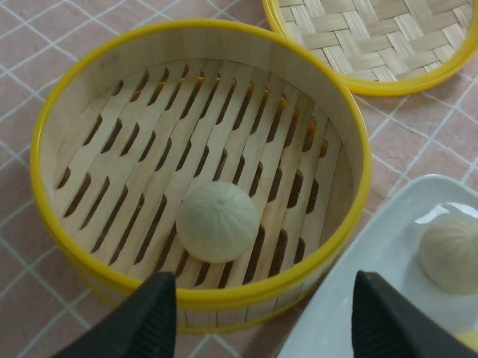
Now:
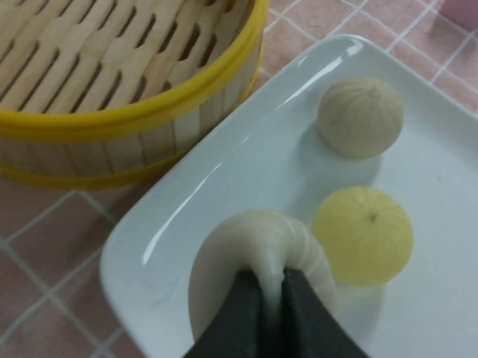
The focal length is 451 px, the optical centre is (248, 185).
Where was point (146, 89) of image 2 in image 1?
[265, 238]
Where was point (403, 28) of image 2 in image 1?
[474, 155]
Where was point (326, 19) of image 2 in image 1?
[404, 149]
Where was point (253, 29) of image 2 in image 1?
[367, 188]
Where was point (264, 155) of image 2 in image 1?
hidden
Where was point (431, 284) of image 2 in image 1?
out of view
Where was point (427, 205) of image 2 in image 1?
out of view
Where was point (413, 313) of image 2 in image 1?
out of view
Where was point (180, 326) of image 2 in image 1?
out of view
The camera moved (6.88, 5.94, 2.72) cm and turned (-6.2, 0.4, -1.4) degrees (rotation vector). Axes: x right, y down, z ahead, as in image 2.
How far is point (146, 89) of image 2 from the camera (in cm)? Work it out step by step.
Same point in image 1: (265, 238)
Lens distortion: small
With the camera's turn undone = (265, 238) rotated by (6.2, -0.4, 1.4) degrees = (261, 189)
Parallax in x = 261 - 146 = 115 px
Pixels from centre = 261 - 248 = 13 px
Depth = (focal length * move right - pixels from centre * move ahead) / parallax = (451 * 6.88 - 13 * 2.72) / 115 = (3102.88 - 35.36) / 115 = 3067.52 / 115 = 26.7 cm
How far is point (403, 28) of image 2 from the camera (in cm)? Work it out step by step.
Same point in image 1: (474, 155)
Lens distortion: small
With the camera's turn undone = (474, 155) rotated by (6.2, -0.4, 1.4) degrees = (474, 111)
Parallax in y = 111 - 28 = 83 px
Pixels from centre = 111 - 185 = -74 px
Depth = (focal length * move down - pixels from centre * move ahead) / parallax = (451 * 5.94 - (-74) * 2.72) / 83 = (2678.94 - (-201.28)) / 83 = 2880.22 / 83 = 34.7 cm
